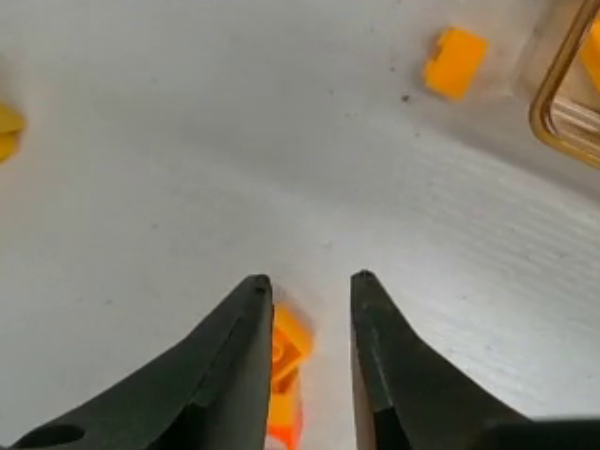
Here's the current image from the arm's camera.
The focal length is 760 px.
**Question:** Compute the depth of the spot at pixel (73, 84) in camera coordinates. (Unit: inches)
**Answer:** The distance between the camera and the spot at pixel (73, 84) comes out to 8.4 in.

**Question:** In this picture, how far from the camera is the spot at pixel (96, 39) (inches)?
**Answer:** From where the picture was taken, the spot at pixel (96, 39) is about 8.2 in away.

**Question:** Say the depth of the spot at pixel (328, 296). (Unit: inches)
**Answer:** The scene depth at the spot at pixel (328, 296) is 8.6 in.

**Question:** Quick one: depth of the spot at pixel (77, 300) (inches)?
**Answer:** From the lens, the spot at pixel (77, 300) is about 9.1 in away.

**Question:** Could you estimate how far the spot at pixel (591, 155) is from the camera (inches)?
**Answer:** Measured from the camera, the spot at pixel (591, 155) is 7.7 in away.

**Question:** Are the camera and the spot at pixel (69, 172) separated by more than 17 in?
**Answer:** no

